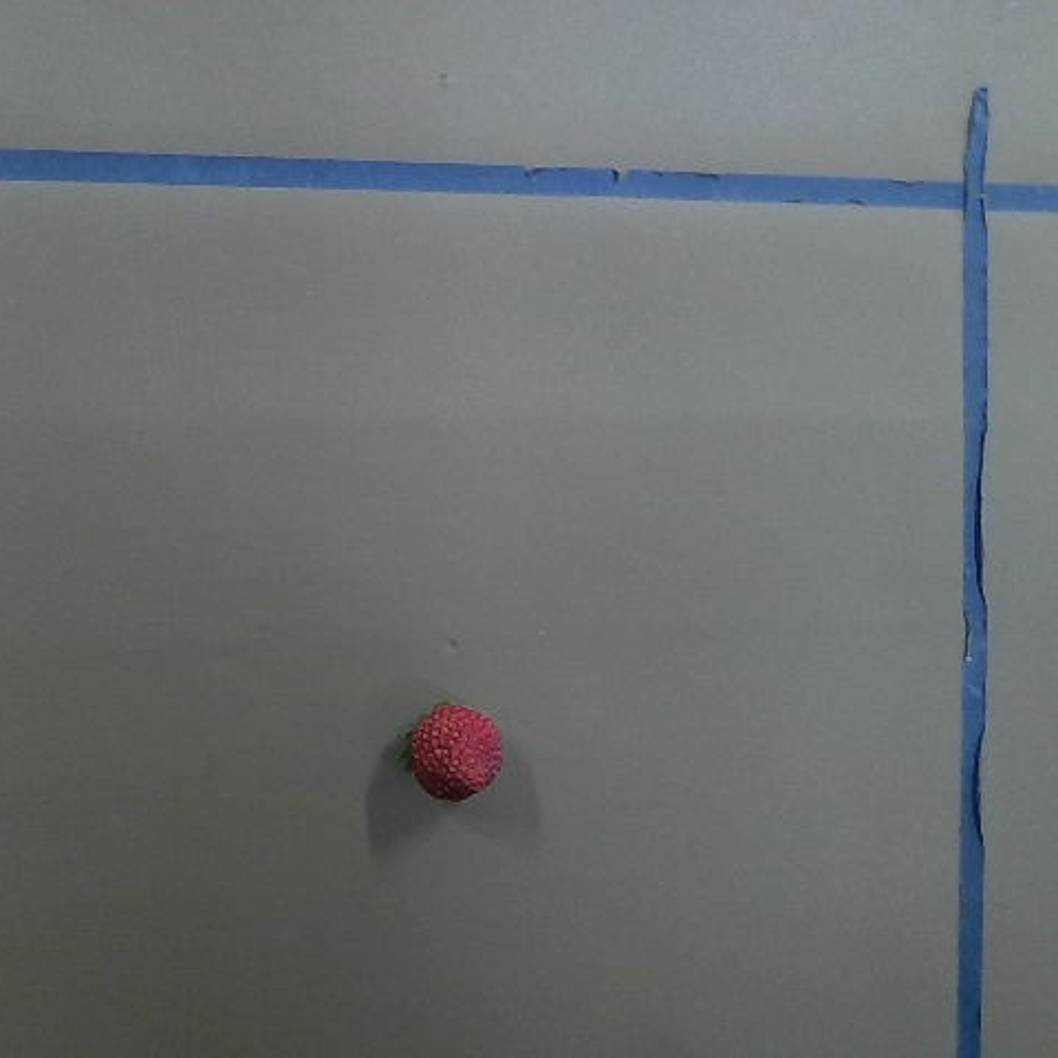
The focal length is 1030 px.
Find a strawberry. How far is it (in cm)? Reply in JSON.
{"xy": [455, 743], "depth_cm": 32.2}
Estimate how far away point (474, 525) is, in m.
0.35
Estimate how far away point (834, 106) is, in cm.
36.2
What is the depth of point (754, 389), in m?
0.36
